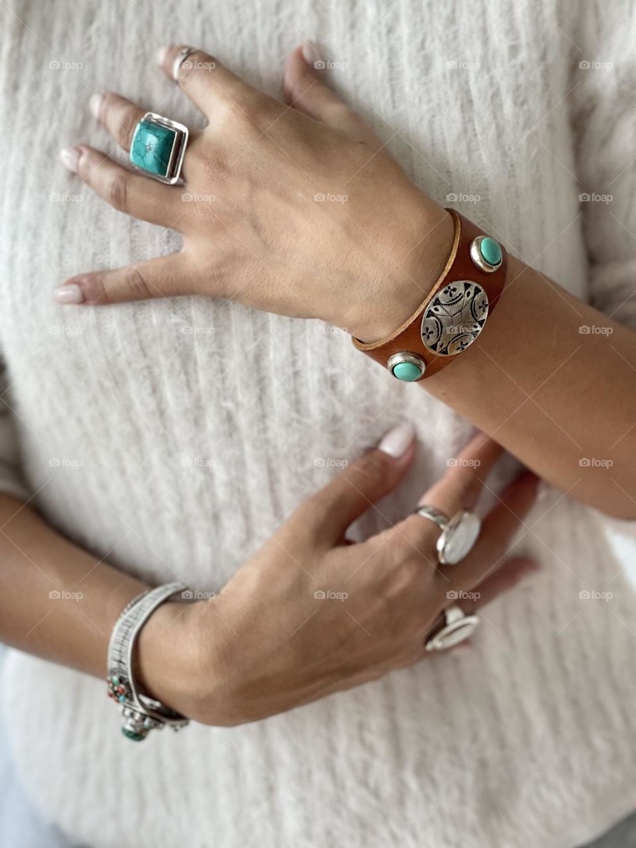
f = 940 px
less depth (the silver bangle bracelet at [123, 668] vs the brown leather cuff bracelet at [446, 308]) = brown leather cuff bracelet
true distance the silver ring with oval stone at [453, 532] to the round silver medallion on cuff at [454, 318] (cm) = 10.2
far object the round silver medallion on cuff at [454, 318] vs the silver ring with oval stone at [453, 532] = silver ring with oval stone
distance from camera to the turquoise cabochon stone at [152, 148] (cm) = 34.5
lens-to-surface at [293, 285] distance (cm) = 34.0
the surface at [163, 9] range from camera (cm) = 36.7
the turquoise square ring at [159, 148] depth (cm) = 34.4
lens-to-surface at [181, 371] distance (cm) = 38.5
